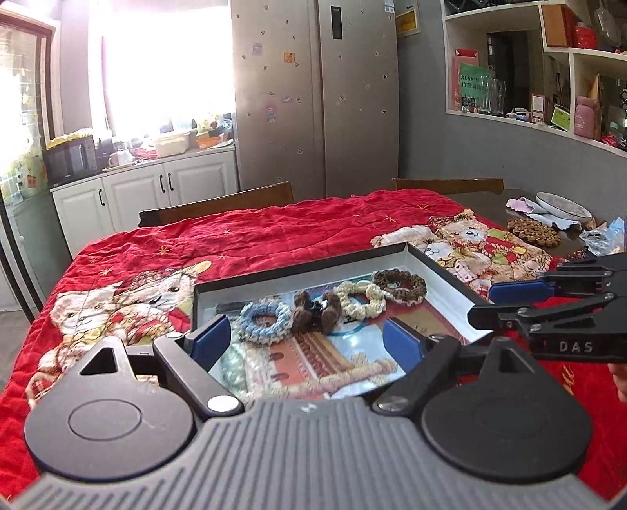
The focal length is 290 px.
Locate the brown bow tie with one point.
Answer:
[316, 310]

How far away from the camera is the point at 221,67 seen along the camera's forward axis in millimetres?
1784

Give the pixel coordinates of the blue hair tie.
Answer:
(263,319)

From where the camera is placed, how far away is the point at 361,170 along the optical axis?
158.3 centimetres

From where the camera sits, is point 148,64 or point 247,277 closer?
point 247,277

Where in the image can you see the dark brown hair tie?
[399, 285]

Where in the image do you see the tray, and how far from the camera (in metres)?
(432, 281), 0.380 metres

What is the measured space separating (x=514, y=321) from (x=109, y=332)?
0.445m

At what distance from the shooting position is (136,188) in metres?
1.589

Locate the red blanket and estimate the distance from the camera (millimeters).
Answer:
(274, 232), 568 millimeters

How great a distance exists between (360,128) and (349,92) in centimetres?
21.3

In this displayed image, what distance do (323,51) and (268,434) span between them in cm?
159.6

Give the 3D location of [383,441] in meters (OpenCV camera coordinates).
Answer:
(0.014, 0.036, 0.045)

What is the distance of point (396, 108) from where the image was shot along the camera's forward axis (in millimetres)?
1489

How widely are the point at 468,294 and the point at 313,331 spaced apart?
0.643ft

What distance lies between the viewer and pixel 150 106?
1776 mm

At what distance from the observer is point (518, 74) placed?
1081mm

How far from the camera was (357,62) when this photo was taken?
1319 millimetres

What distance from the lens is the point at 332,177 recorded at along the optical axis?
1.556 m

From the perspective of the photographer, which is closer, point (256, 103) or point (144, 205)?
point (256, 103)

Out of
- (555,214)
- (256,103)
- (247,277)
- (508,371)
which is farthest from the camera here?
(256,103)

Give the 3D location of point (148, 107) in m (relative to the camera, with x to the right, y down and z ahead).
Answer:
(-1.226, -1.075, 1.774)

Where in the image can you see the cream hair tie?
(358, 297)
